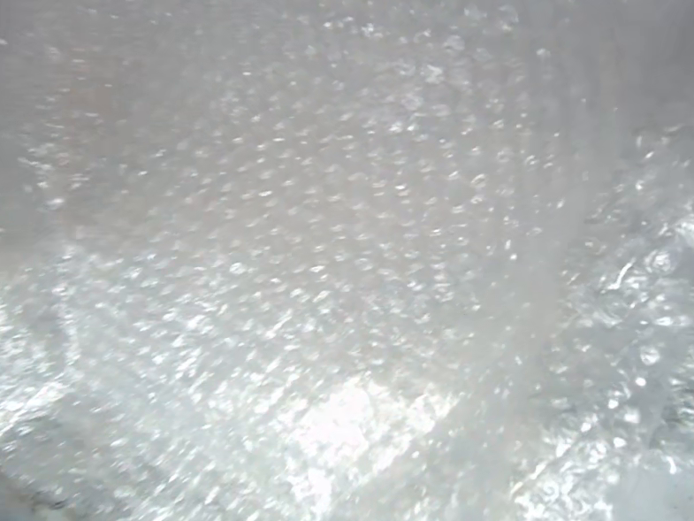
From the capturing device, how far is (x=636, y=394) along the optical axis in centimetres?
20.6

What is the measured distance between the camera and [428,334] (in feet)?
0.756

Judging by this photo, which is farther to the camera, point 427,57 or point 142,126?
point 142,126

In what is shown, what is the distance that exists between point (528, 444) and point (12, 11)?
31.9 centimetres

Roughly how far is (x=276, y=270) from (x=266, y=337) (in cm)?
2.8

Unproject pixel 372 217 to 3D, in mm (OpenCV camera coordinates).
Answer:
(9, -16, 238)

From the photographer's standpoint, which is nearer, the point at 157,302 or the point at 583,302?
the point at 583,302

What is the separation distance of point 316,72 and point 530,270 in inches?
4.47

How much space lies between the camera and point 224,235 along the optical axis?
10.36 inches

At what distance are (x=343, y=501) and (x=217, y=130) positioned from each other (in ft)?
0.521

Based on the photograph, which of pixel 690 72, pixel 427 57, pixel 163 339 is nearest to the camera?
pixel 690 72

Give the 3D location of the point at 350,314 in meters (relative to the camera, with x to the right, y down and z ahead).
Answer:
(0.001, 0.020, 0.242)

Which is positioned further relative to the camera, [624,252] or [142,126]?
[142,126]

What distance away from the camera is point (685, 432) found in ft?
0.660

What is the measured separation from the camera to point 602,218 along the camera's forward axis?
20.9cm

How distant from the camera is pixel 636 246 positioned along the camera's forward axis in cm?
20.5

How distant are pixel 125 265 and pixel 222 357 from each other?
0.067 metres

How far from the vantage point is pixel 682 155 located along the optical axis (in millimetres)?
200

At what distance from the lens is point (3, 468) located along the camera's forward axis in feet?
1.033

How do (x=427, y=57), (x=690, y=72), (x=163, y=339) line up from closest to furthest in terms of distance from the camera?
1. (x=690, y=72)
2. (x=427, y=57)
3. (x=163, y=339)

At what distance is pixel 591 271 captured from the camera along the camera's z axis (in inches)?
8.27

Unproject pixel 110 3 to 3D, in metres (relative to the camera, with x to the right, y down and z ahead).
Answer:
(-0.116, -0.117, 0.285)

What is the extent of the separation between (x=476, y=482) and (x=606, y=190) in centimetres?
10.9
